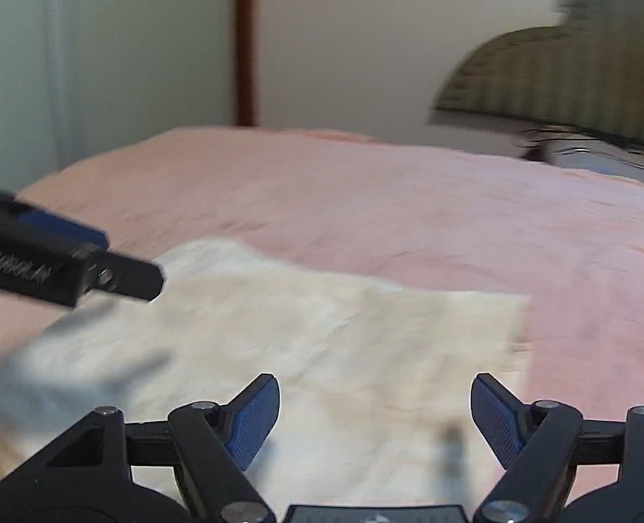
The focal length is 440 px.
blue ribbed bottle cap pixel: not in this picture
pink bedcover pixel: <619, 297>
